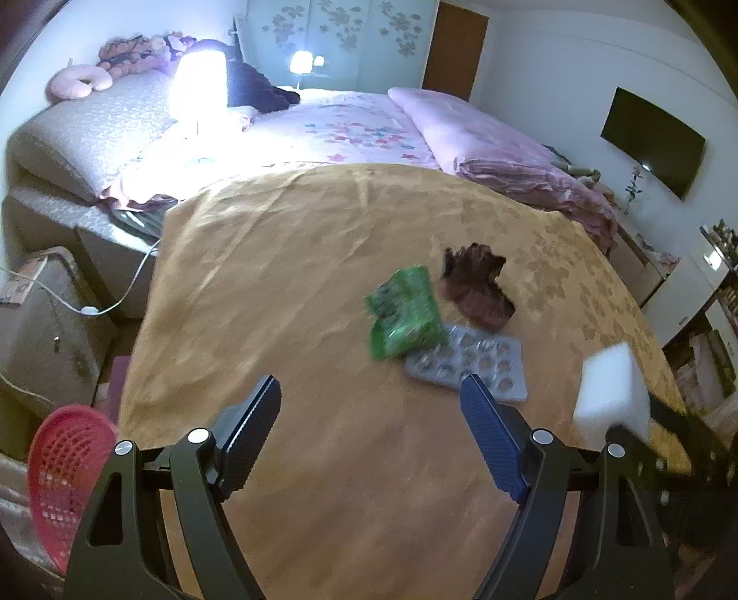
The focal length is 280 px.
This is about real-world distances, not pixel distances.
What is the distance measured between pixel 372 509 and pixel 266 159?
83.3 centimetres

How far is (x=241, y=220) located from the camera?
0.826 ft

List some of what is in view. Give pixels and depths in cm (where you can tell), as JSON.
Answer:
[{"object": "gold cloth", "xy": [286, 286], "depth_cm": 20.9}, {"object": "lit lamp", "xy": [199, 83]}, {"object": "red mesh basket", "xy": [65, 485]}, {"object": "crumpled brown wrapper", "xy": [478, 289], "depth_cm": 21.9}, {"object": "foam sheet", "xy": [611, 393]}, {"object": "grey blister tray", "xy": [471, 365], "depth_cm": 18.9}]

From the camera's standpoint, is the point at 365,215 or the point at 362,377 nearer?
the point at 362,377

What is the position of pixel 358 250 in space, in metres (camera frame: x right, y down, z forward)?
(-0.010, -0.050, 0.248)

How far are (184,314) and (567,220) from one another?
22.41 inches

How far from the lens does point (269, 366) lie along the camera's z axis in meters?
0.17

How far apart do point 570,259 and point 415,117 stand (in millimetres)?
1134

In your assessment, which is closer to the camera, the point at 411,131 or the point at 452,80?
the point at 411,131

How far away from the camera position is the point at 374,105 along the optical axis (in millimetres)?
1415

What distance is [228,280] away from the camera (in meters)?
0.20

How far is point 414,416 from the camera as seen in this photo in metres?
0.16

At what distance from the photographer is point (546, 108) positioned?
1951mm

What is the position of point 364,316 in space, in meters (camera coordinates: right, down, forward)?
(-0.003, 0.007, 0.203)

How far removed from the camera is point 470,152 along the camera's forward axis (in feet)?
2.24

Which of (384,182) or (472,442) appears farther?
(384,182)

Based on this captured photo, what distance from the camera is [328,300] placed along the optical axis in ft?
0.68

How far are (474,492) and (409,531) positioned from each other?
0.147ft
